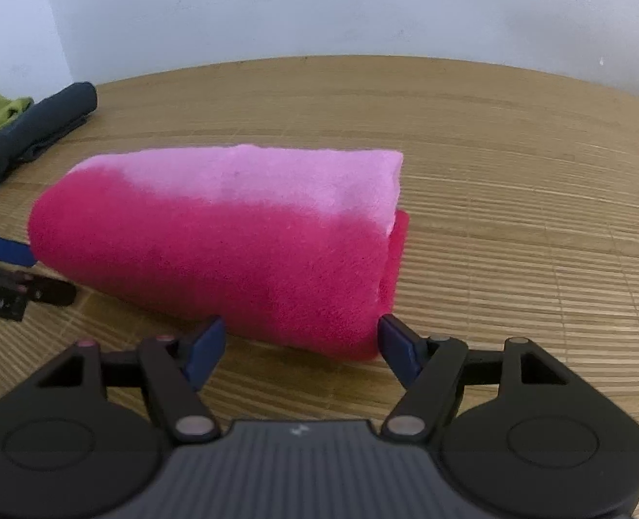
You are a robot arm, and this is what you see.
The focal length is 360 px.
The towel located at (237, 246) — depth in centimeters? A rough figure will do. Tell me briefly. It's 14 cm away.
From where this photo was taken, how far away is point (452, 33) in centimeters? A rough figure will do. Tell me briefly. The depth is 46 cm.
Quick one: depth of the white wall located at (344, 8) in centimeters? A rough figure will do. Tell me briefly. That's 49 cm.
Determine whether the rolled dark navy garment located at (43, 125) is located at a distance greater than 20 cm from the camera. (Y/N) Y.
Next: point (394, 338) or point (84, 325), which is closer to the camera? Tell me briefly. Pretty sure it's point (394, 338).
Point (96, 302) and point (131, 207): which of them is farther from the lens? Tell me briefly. I'd go with point (96, 302).
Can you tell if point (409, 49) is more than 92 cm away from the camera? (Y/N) N.
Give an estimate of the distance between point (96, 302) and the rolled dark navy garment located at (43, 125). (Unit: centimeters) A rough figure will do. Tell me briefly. They're about 43 cm apart.
